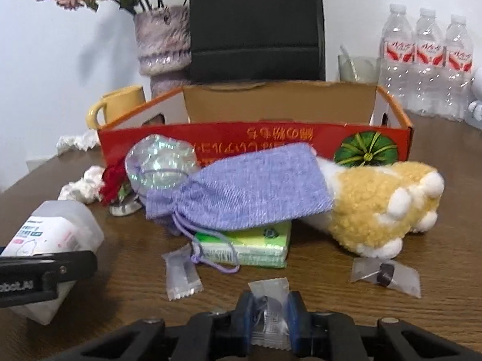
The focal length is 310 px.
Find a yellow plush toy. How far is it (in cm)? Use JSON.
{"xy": [383, 203], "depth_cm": 18.2}
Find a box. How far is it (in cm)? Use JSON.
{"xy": [327, 114], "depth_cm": 46.3}
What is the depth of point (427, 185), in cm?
20.5
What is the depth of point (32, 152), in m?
0.99
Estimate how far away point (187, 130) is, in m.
0.28
